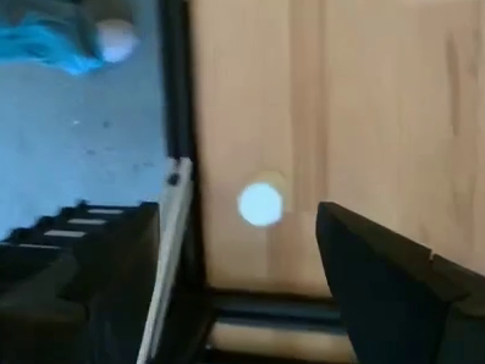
- Tell me the sideways offset of the white cap near (x=260, y=203) relative to the end effector. (in inches)
= right 0.8
- Along the gripper's forward direction, how far do the fingertips have left to the white cap near (x=260, y=203)? (in inches) Number only.
= 4.5
